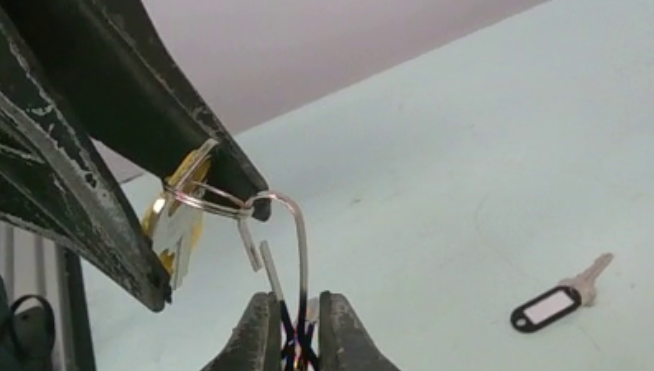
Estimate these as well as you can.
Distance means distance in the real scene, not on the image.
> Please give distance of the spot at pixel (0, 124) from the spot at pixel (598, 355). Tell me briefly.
About 381 millimeters.
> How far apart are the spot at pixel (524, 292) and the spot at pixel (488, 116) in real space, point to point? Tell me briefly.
About 208 millimeters apart.
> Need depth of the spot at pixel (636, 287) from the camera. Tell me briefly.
457 millimeters from the camera.
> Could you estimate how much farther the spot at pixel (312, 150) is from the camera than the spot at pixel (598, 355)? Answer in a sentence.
The spot at pixel (312, 150) is 236 millimeters farther back.
